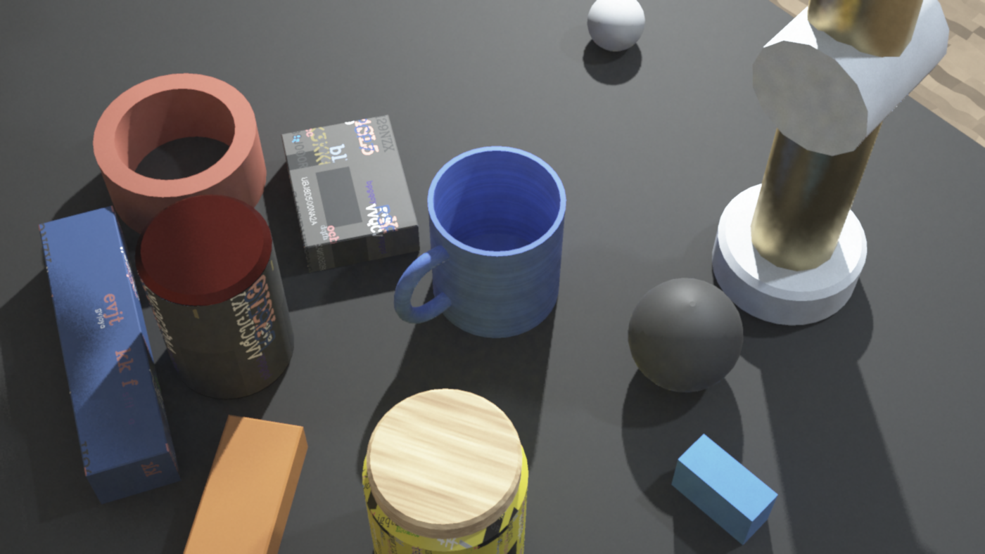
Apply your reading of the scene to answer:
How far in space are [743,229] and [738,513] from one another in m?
0.187

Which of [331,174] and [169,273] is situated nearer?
[169,273]

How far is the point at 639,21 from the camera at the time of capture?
3.053 ft

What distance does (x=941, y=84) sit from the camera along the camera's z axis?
215.1 cm

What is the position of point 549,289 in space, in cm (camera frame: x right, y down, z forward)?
(3.4, 0.7, 80.5)

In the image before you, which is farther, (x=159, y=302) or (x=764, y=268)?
(x=764, y=268)

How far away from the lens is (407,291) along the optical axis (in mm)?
762

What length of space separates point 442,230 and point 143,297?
0.209m

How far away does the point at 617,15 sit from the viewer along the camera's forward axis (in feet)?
3.029

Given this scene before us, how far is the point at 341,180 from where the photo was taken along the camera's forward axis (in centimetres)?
85.3

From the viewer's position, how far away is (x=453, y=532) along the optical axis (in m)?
0.631

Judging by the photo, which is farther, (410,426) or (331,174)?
(331,174)

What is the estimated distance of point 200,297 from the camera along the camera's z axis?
0.706 meters

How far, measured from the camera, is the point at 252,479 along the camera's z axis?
73.6cm

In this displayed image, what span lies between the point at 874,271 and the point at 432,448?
0.347 metres

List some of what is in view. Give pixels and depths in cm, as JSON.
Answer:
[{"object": "ball", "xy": [615, 24], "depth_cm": 92.4}]

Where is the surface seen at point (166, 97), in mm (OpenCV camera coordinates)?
(-213, -117, 874)

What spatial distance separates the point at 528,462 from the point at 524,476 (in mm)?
112
